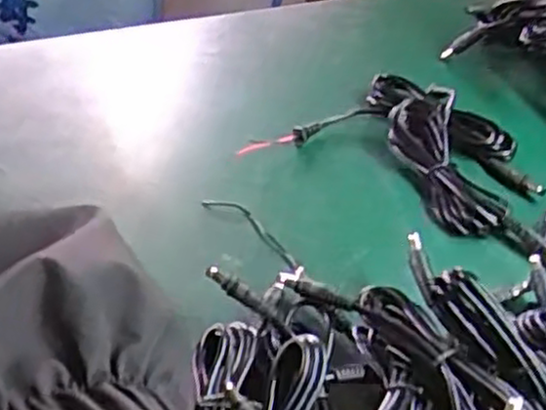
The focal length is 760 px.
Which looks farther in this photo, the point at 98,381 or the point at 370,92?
the point at 370,92

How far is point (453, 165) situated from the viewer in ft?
1.47

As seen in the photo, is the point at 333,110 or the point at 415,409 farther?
the point at 333,110

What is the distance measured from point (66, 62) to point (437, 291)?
1.137 feet

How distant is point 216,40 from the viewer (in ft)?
1.85

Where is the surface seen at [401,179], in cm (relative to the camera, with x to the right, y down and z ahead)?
(7.5, -1.5, 44.7)

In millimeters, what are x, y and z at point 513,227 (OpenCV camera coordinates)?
(130, 12, 412)

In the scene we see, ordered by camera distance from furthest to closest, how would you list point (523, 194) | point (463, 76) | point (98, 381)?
point (463, 76), point (523, 194), point (98, 381)

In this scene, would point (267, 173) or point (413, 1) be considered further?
point (413, 1)

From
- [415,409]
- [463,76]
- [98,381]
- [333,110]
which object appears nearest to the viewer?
[98,381]

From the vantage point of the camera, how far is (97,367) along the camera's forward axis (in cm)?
19.7

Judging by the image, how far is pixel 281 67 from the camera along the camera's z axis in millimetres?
540

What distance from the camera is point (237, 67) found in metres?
0.54

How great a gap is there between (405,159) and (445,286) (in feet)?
0.49

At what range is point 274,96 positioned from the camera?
1.700 feet

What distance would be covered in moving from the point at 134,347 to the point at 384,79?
34.2 centimetres

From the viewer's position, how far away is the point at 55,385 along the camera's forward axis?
191 mm

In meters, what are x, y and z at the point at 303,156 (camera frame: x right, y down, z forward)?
(0.019, -0.030, 0.468)

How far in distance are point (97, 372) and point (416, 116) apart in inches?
12.43

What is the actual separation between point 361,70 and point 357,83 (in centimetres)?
1.6

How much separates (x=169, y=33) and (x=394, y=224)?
0.25 m

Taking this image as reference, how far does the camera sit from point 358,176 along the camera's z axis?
45.8 centimetres

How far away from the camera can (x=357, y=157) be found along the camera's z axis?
47.1cm
